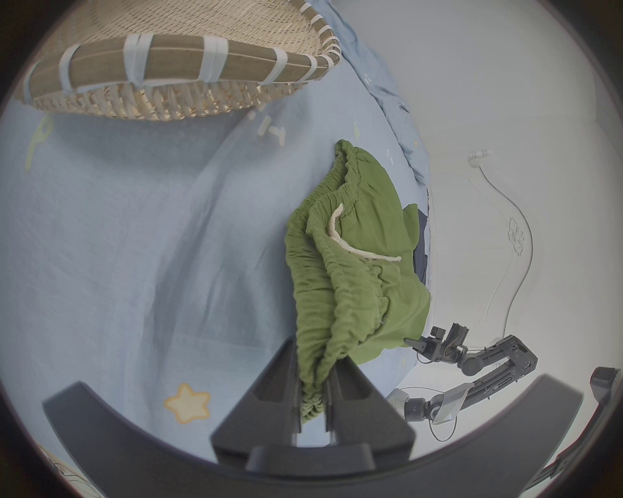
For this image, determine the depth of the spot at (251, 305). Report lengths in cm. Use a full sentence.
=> Along the camera's viewing axis, the spot at (251, 305) is 12.4cm out.
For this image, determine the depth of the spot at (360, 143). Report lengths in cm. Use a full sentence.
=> Along the camera's viewing axis, the spot at (360, 143) is 28.7cm out.
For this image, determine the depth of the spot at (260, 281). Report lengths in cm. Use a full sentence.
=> Along the camera's viewing axis, the spot at (260, 281) is 13.1cm out.
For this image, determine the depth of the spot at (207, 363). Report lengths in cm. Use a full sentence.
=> Along the camera's viewing axis, the spot at (207, 363) is 9.4cm out.
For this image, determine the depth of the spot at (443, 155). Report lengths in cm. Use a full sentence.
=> Along the camera's viewing axis, the spot at (443, 155) is 104.1cm out.
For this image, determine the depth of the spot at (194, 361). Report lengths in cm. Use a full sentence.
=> Along the camera's viewing axis, the spot at (194, 361) is 8.7cm out.
